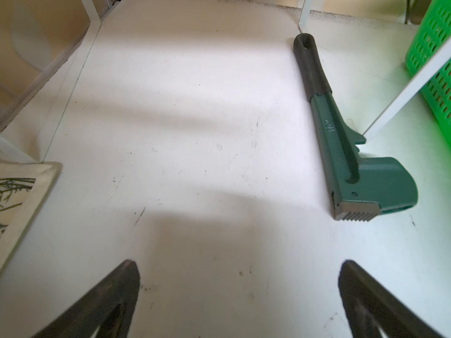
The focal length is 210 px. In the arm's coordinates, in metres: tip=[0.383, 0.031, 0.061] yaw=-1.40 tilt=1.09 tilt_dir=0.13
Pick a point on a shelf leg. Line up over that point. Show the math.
Shelf leg: at (444, 54)
Where the gripper would land: (232, 285)
Offset right in the image ~ 0.119 m
Offset up in the image ~ 0.102 m
Image right, in the arm's axes = (cos(yaw), sin(yaw)) = (cos(-1.40), sin(-1.40)) = (0.170, -0.985)
Image up, in the arm's axes = (-sin(yaw), cos(yaw)) = (0.985, 0.170)
Move = offset right * image right + offset up * image up = 0.119 * (0.170, -0.985) + 0.102 * (0.985, 0.170) = (0.121, -0.100) m
Target = tip + move = (0.383, 0.031) + (0.121, -0.100) = (0.504, -0.069) m
Length of the move = sqrt(0.121**2 + (-0.100)**2) = 0.157 m
Already lined up (within 0.02 m)? 0.157 >= 0.02, so no
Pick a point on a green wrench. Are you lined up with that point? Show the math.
Green wrench: at (347, 149)
Where the gripper would land: (232, 285)
Offset right in the image ~ 0.094 m
Offset up in the image ~ 0.089 m
Image right, in the arm's axes = (cos(yaw), sin(yaw)) = (cos(-1.40), sin(-1.40)) = (0.170, -0.985)
Image up, in the arm's axes = (-sin(yaw), cos(yaw)) = (0.985, 0.170)
Move = offset right * image right + offset up * image up = 0.094 * (0.170, -0.985) + 0.089 * (0.985, 0.170) = (0.104, -0.077) m
Target = tip + move = (0.383, 0.031) + (0.104, -0.077) = (0.487, -0.046) m
Length of the move = sqrt(0.104**2 + (-0.077)**2) = 0.129 m
Lined up (within 0.02 m)? 0.129 >= 0.02, so no
